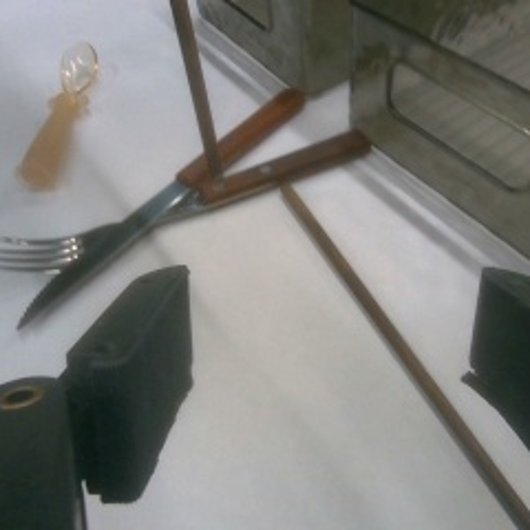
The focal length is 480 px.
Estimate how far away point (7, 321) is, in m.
0.23
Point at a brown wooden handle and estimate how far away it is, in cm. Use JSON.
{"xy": [345, 146], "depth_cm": 26.6}
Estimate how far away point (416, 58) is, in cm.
21.0
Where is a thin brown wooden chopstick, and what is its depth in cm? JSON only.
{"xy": [509, 500], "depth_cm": 16.7}
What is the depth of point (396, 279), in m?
0.22
